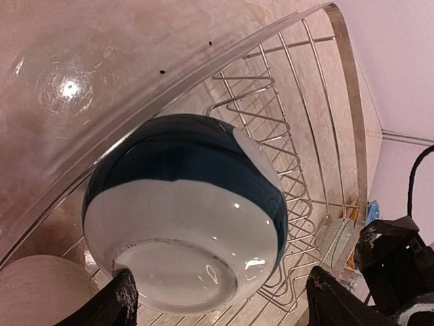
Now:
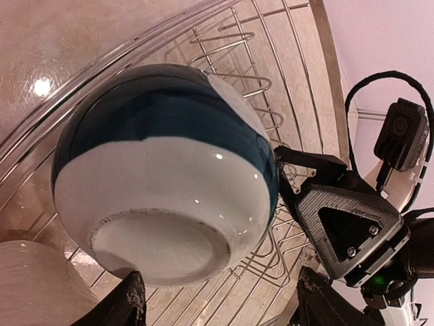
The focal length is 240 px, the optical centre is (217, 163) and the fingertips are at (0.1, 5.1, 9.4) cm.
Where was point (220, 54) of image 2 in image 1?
[246, 85]
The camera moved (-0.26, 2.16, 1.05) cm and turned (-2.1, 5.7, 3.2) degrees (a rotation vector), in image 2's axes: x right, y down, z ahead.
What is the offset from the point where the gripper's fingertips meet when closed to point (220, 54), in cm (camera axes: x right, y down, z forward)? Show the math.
In image 1: (246, 85)
Lens distortion: too large to triangulate
Depth by eye ≈ 24.5 cm
Right of the camera ≈ 0.3 cm
Down from the camera ≈ -11.9 cm
From the fingertips = (right, down, depth) - fingertips = (0.3, -11.9, 24.5) - (0.1, 5.1, 9.4) = (0.2, -17.0, 15.1) cm
Is that point where the fingertips would close? no
